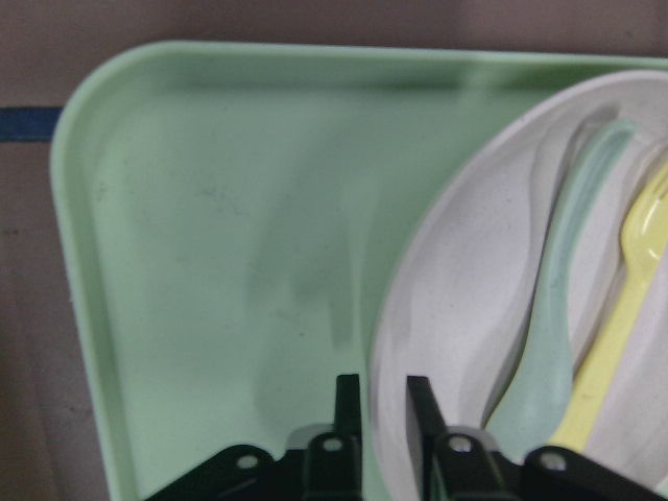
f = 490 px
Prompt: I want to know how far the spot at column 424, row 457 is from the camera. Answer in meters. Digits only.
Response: 0.117

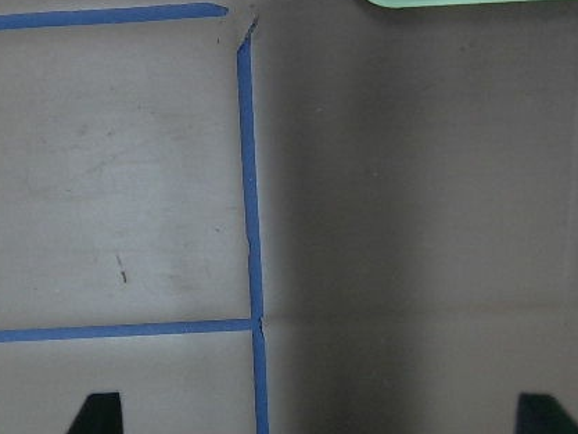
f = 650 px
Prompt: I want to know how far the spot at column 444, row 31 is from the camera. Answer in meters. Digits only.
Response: 0.457

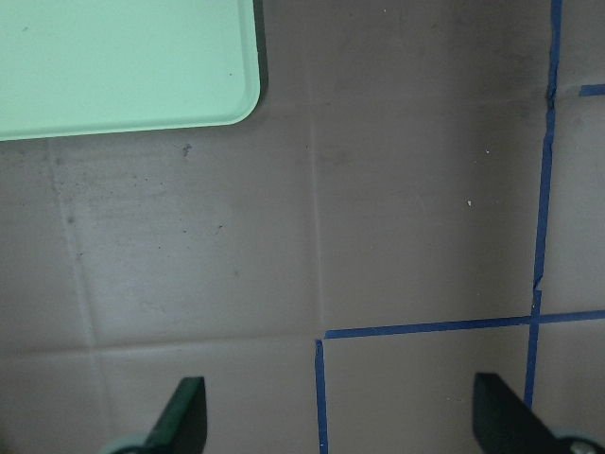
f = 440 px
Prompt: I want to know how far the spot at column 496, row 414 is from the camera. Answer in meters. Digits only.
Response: 0.127

